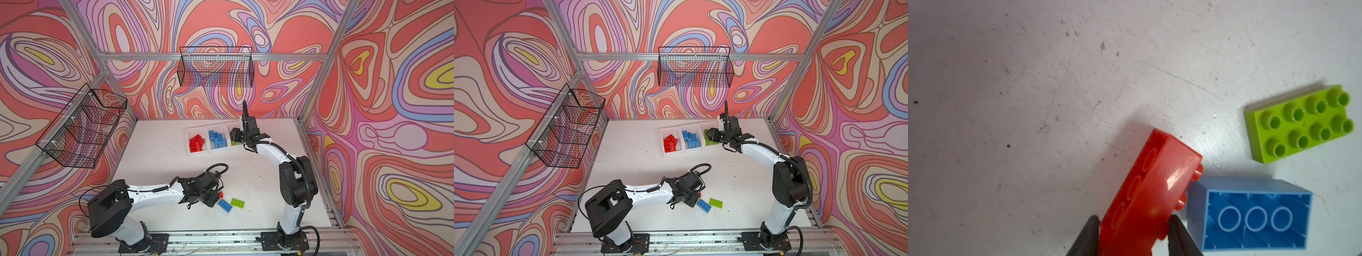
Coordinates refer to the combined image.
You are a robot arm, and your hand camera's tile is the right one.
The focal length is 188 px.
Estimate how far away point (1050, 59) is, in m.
0.105
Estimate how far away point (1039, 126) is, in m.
0.107
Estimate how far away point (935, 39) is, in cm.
9.8
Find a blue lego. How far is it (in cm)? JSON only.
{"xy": [1252, 217], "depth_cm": 10.5}
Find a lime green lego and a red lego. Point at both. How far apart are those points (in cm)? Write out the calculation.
Lime green lego: pixel (1298, 124), depth ≈ 11.7 cm
Red lego: pixel (1149, 202), depth ≈ 8.4 cm
Gap in the image plane ≈ 10.1 cm
Depth gap = 11.7 − 8.4 = 3.3 cm
Total distance = √(gap in the image plane² + depth gap²) = √(10.1² + 3.3²) = 10.6 cm
